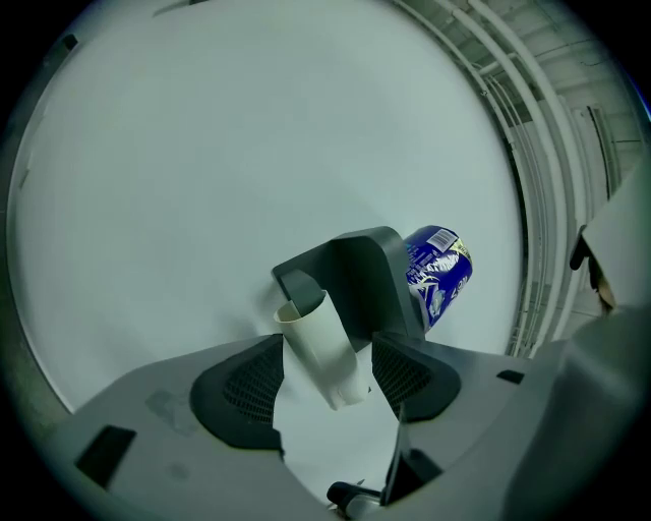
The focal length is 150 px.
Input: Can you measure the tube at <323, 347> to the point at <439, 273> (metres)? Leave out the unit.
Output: 0.117
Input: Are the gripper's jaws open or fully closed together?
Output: Open, with a gap between them
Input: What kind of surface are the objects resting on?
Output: They are on a smooth, plain white surface.
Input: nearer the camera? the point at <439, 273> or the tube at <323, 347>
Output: tube
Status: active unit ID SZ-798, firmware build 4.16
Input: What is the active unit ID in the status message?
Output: SZ-798
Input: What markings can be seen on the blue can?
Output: It has a white barcode label along with white and yellow printed markings.
